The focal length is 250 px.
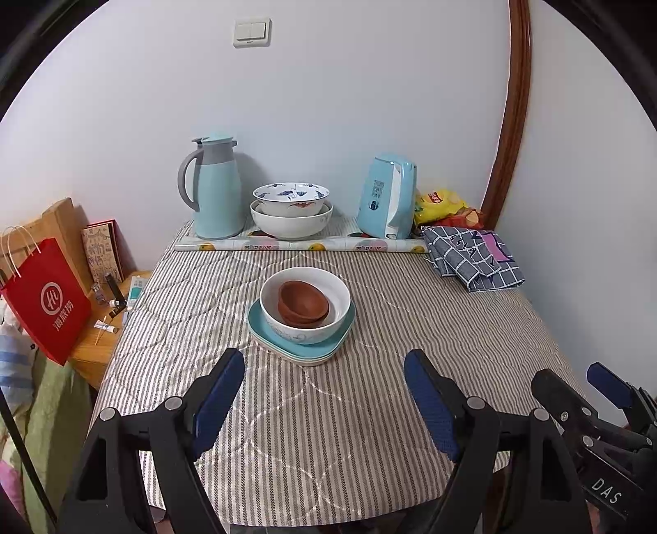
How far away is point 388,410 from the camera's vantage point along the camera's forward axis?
0.967 feet

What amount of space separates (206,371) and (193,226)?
457 millimetres

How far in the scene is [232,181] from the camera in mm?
515

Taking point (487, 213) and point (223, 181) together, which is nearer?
point (223, 181)

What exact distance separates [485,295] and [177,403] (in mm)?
603

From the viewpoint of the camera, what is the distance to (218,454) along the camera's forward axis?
22.7cm

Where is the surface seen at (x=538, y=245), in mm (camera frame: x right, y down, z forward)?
(651, -123, 557)

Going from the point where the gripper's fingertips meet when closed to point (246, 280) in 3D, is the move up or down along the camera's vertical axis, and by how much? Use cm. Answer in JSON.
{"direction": "up", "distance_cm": 4.5}

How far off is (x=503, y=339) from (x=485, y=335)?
4.5cm

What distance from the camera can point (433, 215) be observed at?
0.639 m

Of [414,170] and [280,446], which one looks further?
[414,170]

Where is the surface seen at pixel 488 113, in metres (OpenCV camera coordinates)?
(0.530, -0.556, 0.538)

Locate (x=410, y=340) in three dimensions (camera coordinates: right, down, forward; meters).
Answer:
(0.141, 0.089, 0.390)

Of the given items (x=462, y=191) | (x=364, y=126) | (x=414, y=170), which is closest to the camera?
(x=414, y=170)

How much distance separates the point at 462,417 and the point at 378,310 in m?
0.373

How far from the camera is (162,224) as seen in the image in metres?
0.648

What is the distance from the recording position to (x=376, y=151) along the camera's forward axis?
62.0 centimetres

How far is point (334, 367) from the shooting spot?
1.113 ft

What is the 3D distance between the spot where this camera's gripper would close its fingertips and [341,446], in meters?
0.200

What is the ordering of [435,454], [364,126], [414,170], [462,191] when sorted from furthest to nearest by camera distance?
[462,191] > [364,126] > [414,170] > [435,454]

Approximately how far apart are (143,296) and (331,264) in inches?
15.65

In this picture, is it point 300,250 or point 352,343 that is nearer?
point 352,343

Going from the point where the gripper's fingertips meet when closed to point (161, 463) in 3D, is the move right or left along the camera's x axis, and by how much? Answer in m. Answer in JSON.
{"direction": "left", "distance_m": 0.046}

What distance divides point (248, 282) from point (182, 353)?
18.9 centimetres

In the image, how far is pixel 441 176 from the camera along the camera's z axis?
0.680 meters

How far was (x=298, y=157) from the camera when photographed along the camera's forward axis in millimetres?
607

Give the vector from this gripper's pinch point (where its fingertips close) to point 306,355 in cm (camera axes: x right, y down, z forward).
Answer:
(-2.3, 5.6, 18.9)
